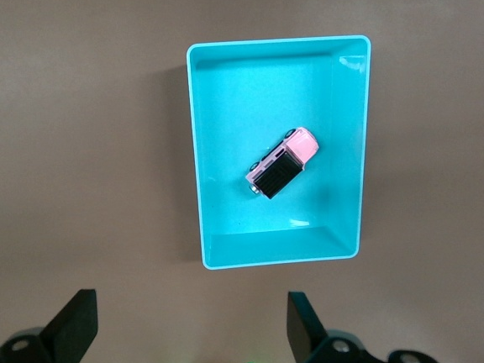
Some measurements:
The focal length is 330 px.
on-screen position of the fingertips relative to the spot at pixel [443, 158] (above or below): Below.
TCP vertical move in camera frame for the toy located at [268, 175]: Up.
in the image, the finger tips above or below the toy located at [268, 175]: Below.
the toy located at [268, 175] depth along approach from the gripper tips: 0.349 metres.
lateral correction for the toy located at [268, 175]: Right 0.094 metres.
